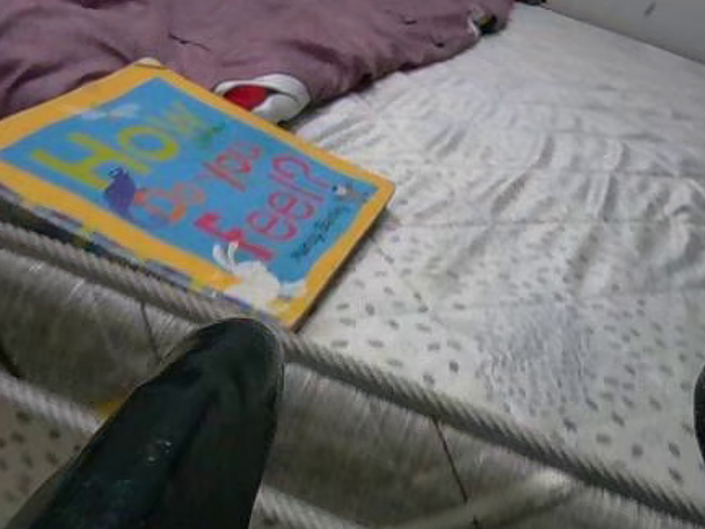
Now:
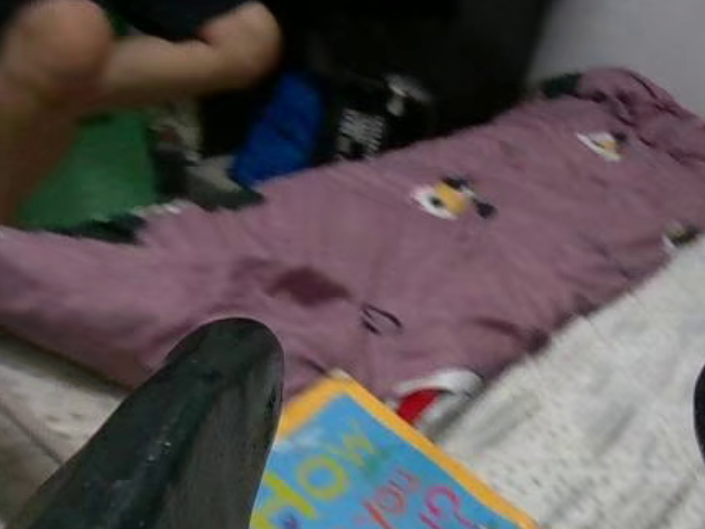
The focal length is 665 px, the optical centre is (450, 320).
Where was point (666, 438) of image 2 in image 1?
[500, 148]
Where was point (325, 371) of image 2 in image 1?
[131, 61]
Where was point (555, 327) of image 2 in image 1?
[376, 75]
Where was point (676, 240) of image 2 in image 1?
[479, 27]
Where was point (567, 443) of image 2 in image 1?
[407, 149]
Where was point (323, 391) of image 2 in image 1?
[132, 73]
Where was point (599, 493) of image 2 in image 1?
[447, 181]
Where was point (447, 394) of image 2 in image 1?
[277, 93]
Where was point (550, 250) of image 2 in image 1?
[358, 16]
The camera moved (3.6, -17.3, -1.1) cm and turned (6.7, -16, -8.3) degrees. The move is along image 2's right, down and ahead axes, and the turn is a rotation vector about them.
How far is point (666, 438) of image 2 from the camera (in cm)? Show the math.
Same point in image 1: (500, 148)
Lens distortion: small
Corrected for the turn = (500, 148) rotated by (-6.7, 16, 8.3) degrees = (712, 244)
Parallax in y = 244 - 438 = -194 px
Pixels from centre = 244 - 320 = -76 px
Depth = (focal length × move down - pixels from centre × move ahead) / parallax = (665 × (-17.3) - (-76) × (-1.1)) / (-194) = (-11504.5 - 83.6) / (-194) = -11588.1 / (-194) = 59.7 cm
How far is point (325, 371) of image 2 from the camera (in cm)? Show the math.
Same point in image 1: (131, 61)
Lens distortion: small
Corrected for the turn = (131, 61) rotated by (-6.7, 16, 8.3) degrees = (374, 138)
Parallax in y = 138 - 371 = -233 px
Pixels from centre = 138 - 320 = -182 px
Depth = (focal length × move down - pixels from centre × move ahead) / parallax = (665 × (-17.3) - (-182) × (-1.1)) / (-233) = (-11504.5 - 200.2) / (-233) = -11704.7 / (-233) = 50.2 cm
